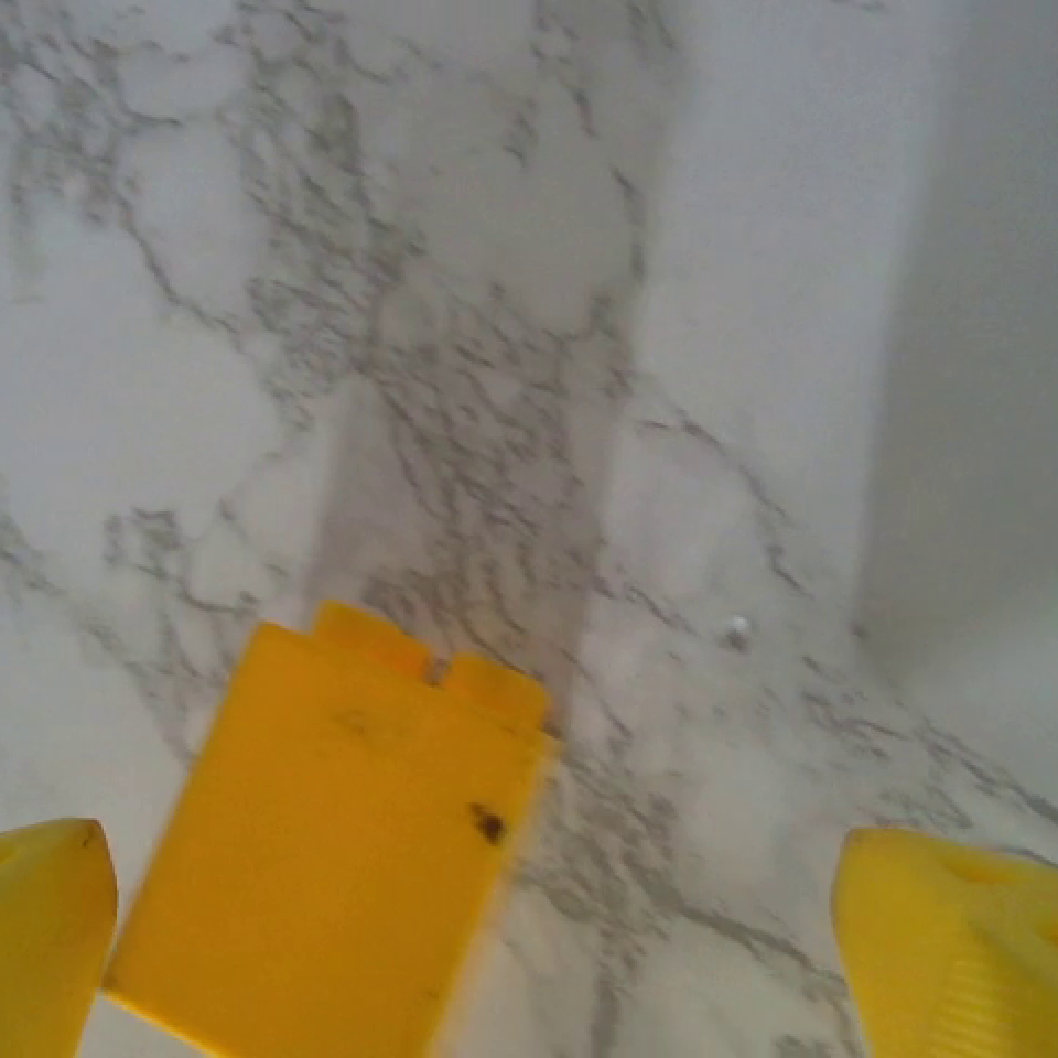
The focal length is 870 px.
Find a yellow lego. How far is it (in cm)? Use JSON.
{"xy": [327, 862], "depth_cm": 8.0}
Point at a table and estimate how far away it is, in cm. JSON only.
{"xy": [98, 331], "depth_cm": 13.8}
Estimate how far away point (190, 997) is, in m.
0.080
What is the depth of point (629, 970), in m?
0.103
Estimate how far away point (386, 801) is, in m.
0.081
